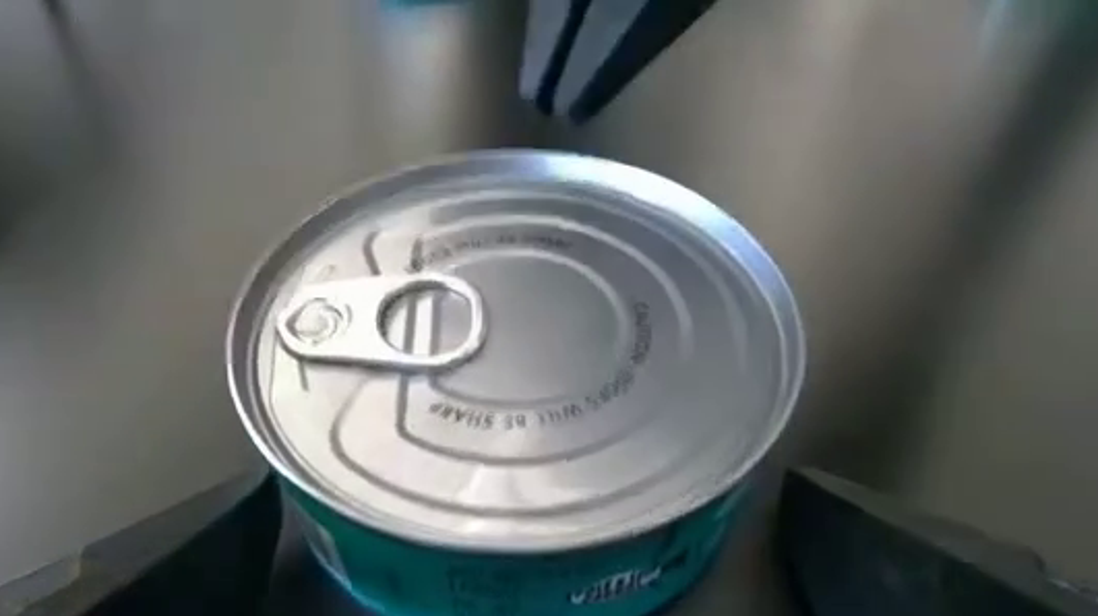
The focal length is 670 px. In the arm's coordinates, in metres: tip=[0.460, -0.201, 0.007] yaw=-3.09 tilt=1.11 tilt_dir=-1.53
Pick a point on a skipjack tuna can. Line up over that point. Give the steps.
Skipjack tuna can: at (515, 329)
Where the gripper would land: (535, 494)
Error right in the image ~ -0.005 m
Error up in the image ~ 0.004 m
Image right, in the arm's axes = (cos(yaw), sin(yaw)) = (cos(-3.09), sin(-3.09)) = (-0.999, -0.052)
Image up, in the arm's axes = (-sin(yaw), cos(yaw)) = (0.052, -0.999)
Move = error right * image right + error up * image up = -0.005 * (-0.999, -0.052) + 0.004 * (0.052, -0.999) = (0.005, -0.004) m
Goal = tip + move = (0.460, -0.201) + (0.005, -0.004) = (0.465, -0.205) m
Length of the move = sqrt(0.005**2 + (-0.004)**2) = 0.006 m
Lined up before moving (within 0.02 m)? 0.006 < 0.02, so yes
